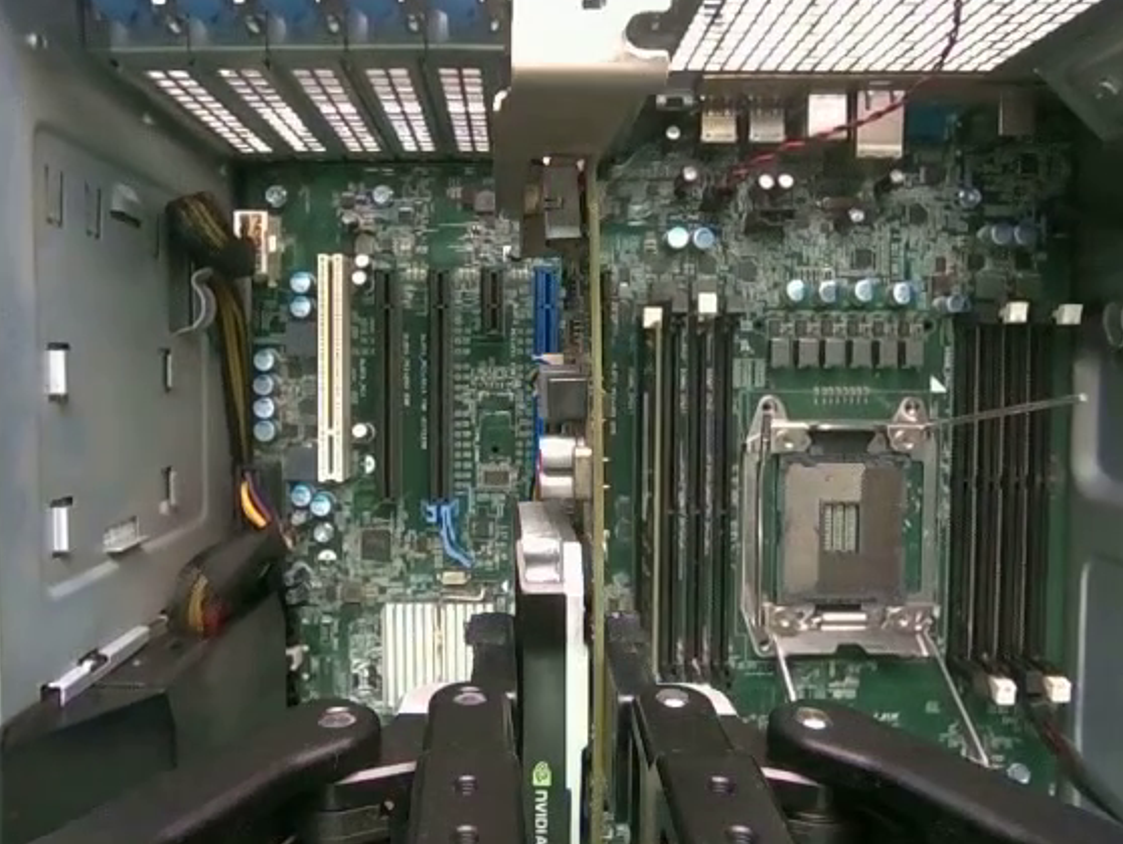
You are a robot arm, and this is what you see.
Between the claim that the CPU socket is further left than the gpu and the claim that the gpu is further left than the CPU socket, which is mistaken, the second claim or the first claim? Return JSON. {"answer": "the first claim"}
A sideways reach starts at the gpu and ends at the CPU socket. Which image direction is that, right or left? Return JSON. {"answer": "right"}
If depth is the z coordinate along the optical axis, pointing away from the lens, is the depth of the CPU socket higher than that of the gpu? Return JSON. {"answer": "yes"}
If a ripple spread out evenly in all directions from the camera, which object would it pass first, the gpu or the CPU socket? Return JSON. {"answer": "the gpu"}
